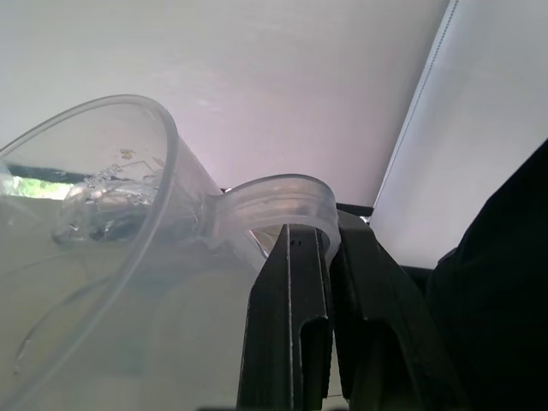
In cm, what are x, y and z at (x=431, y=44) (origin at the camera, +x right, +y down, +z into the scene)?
(34.5, -34.4, 71.2)

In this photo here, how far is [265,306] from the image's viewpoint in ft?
0.206

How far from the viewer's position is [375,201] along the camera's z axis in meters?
0.900

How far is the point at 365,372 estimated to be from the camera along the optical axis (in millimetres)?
62

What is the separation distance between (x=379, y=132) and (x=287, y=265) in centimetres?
80.5

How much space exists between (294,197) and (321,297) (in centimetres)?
3.1

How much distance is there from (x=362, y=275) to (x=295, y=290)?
1.4 cm

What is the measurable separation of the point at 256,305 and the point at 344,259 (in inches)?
0.84

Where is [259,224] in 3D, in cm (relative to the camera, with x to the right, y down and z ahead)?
(-0.3, 0.5, 8.9)

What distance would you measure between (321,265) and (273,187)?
0.029 meters

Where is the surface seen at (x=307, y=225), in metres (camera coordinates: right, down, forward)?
(0.009, 0.005, 0.082)

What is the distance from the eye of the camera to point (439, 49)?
0.713m

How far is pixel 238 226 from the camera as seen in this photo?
92 millimetres

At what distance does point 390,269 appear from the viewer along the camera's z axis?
0.070m

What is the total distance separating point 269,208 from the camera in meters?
0.088

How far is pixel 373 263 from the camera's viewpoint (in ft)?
0.230

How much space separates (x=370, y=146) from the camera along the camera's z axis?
0.822m
